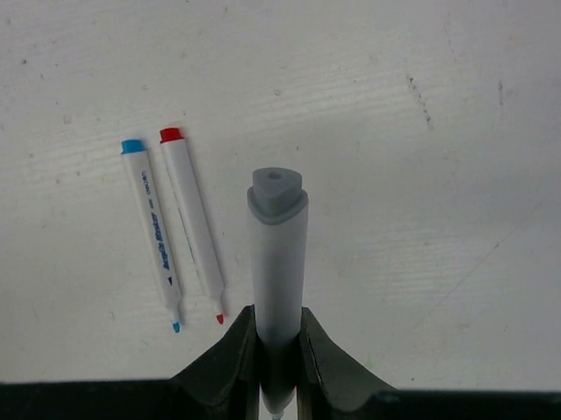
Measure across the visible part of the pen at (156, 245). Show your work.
Real size ~ 11.2 cm
Edges: (130, 140), (178, 332)
Size in the image = sqrt((178 - 130)**2 + (332 - 140)**2) = 198 px
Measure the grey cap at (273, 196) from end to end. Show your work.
Real size ~ 1.5 cm
Edges: (247, 196), (307, 196)
Size in the image = 307 - 247 = 60 px
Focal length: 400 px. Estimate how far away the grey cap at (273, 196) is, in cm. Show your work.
Distance = focal length * real size / size in the image = 400 * 1.5 / 60 = 10.0 cm
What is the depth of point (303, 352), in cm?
9.7
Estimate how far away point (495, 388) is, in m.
0.234
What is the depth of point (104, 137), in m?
0.213
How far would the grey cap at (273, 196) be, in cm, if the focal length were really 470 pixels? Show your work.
Distance = focal length * real size / size in the image = 470 * 1.5 / 60 = 11.8 cm
